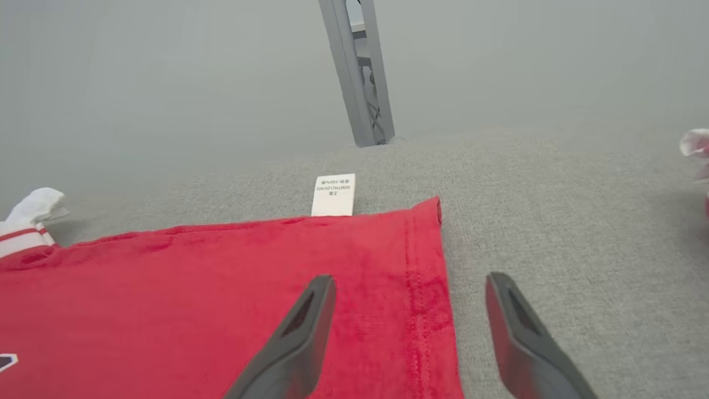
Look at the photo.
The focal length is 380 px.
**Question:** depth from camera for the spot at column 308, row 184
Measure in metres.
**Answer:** Around 0.304m.

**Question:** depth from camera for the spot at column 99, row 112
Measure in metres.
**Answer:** Around 0.689m.

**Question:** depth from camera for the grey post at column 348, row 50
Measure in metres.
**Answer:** Around 0.613m.

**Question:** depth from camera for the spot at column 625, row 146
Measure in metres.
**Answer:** Around 0.265m.

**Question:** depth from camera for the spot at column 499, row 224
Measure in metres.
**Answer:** Around 0.210m.

